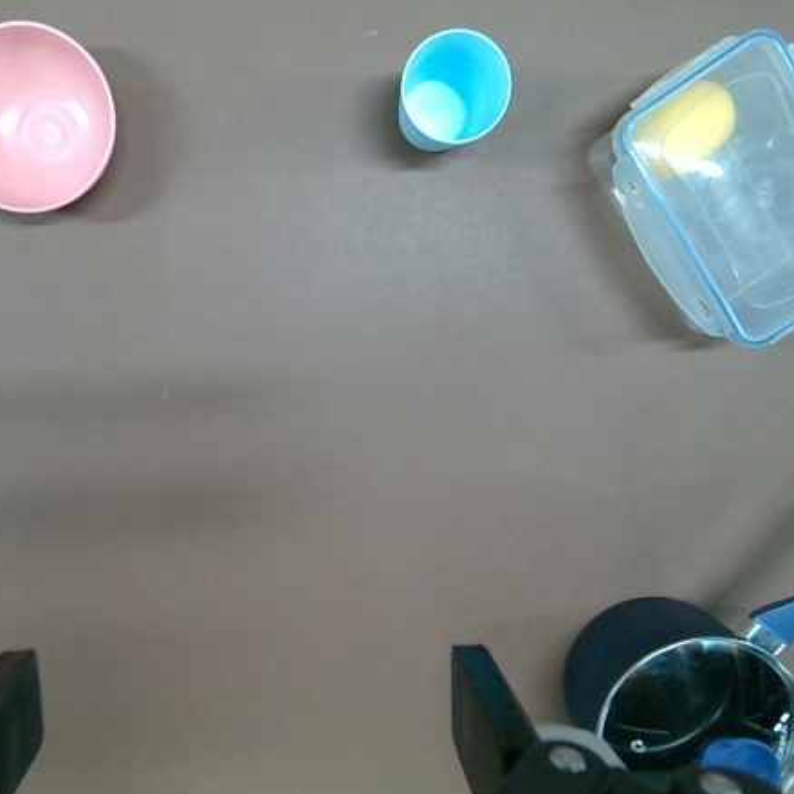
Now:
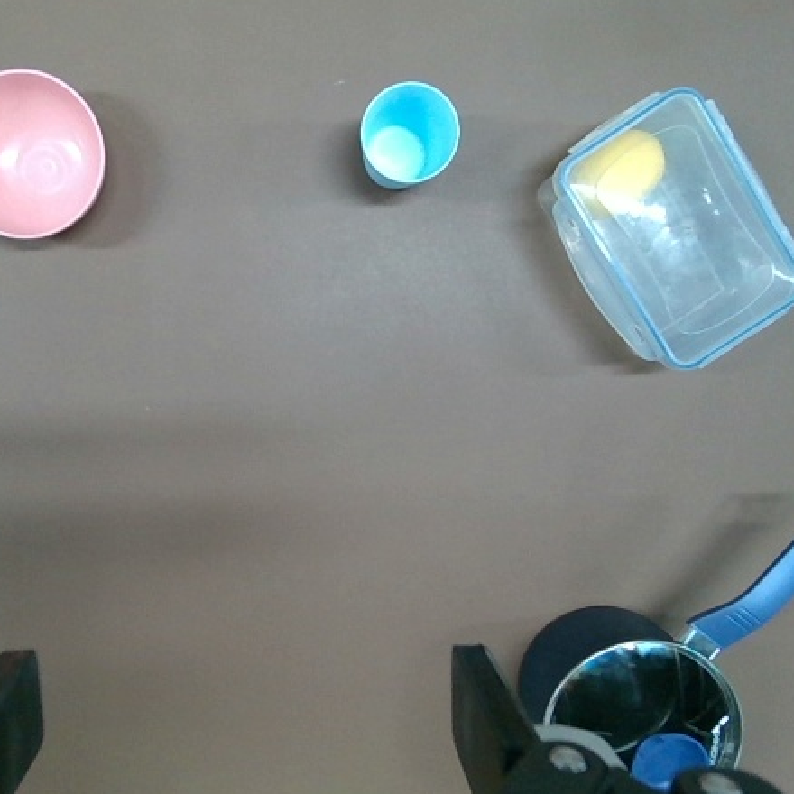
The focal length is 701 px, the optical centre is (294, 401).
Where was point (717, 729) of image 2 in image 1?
[781, 729]
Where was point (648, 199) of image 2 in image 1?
[719, 158]
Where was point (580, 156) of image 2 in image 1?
[644, 110]
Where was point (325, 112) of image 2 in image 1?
[357, 66]
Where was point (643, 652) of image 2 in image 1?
[705, 650]
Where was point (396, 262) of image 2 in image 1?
[435, 232]
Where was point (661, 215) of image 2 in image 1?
[734, 175]
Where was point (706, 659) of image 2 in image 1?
[771, 655]
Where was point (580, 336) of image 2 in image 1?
[635, 310]
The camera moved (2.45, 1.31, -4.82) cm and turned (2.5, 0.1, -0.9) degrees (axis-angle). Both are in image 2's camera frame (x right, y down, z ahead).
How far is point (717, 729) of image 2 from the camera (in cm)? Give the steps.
In image 1: (781, 729)
Lens distortion: small
Without the rotation = (781, 729) rotated by (-2.5, -0.1, 0.9) degrees = (784, 774)
Parallax in x = 784 − 717 = 67 px
Pixels from centre = 784 − 294 = 490 px
Depth = (focal length × move right − pixels from centre × move ahead) ÷ parallax = (701 × 2.45 − 490 × (-4.82)) ÷ 67 = (1717.45 − (-2361.8)) ÷ 67 = 4079.25 ÷ 67 = 60.9 cm
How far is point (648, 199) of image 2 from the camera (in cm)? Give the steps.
In image 1: (719, 158)
Lens distortion: small
Without the rotation = (719, 158) rotated by (-2.5, -0.1, 0.9) degrees = (715, 199)
Parallax in x = 715 − 648 = 67 px
Pixels from centre = 715 − 294 = 421 px
Depth = (focal length × move right − pixels from centre × move ahead) ÷ parallax = (701 × 2.45 − 421 × (-4.82)) ÷ 67 = (1717.45 − (-2029.22)) ÷ 67 = 3746.67 ÷ 67 = 55.9 cm
